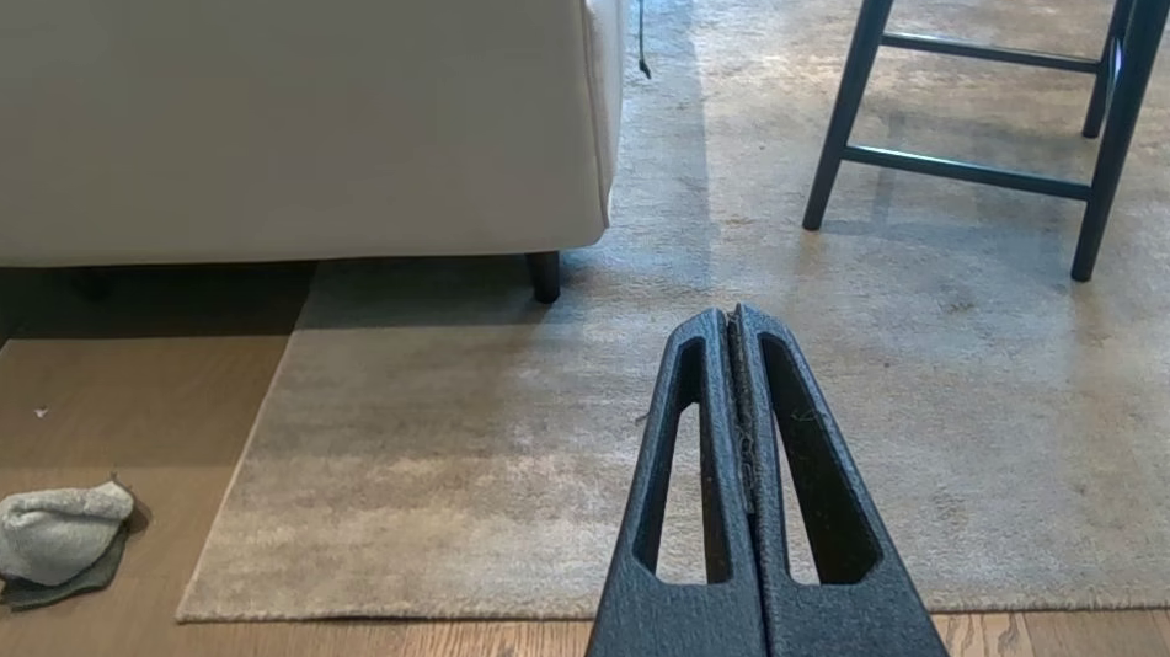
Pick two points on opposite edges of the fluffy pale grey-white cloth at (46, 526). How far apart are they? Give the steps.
Physical size ≈ 9.8 cm
Endpoints: (42, 491), (55, 584)
Size in the image = √((55 - 42)² + (584 - 491)²) = 94 px
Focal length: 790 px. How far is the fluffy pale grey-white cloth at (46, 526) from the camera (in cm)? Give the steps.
Depth = focal length · physical size / size in the image = 790 · 9.8 / 94 = 82.4 cm
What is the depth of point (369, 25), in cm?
72.0
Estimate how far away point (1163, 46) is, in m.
1.451
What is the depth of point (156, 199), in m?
0.866
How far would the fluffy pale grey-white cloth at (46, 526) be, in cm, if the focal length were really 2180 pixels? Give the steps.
Depth = focal length · physical size / size in the image = 2180 · 9.8 / 94 = 227.3 cm
